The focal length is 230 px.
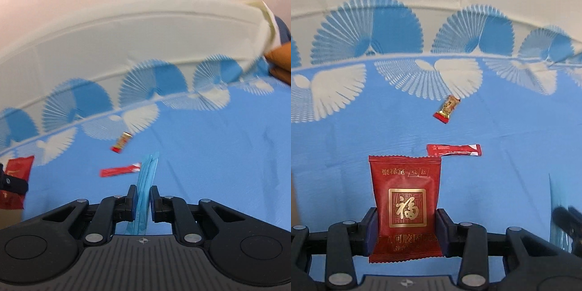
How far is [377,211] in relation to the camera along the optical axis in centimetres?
13.1

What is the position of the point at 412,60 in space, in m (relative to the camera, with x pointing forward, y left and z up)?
(0.531, 0.056, 0.212)

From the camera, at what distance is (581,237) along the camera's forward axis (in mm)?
204

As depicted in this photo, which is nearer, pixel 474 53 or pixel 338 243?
pixel 338 243

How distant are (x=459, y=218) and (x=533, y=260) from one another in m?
0.279

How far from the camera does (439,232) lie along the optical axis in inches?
4.84

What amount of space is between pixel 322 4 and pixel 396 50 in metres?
0.214

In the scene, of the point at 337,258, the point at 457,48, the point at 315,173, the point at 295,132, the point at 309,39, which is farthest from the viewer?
the point at 457,48

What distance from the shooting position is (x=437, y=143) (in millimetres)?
409

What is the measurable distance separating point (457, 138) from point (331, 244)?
363mm

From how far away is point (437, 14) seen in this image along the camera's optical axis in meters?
0.486

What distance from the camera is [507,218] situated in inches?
13.79

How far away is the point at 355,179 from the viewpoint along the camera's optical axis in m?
0.340

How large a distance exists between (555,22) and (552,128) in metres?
0.404

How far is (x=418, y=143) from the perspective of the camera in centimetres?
40.1

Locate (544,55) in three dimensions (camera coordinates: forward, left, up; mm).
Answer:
(674, -379, 311)

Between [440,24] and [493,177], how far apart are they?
0.383 metres

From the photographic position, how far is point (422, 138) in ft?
1.346

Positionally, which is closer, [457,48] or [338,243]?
[338,243]

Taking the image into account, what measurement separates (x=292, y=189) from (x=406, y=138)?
21.5cm

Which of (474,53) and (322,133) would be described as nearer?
(322,133)

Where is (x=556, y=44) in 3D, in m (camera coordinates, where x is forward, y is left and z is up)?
(0.659, -0.427, 0.354)

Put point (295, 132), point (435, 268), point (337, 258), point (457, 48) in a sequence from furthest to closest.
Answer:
1. point (457, 48)
2. point (295, 132)
3. point (435, 268)
4. point (337, 258)
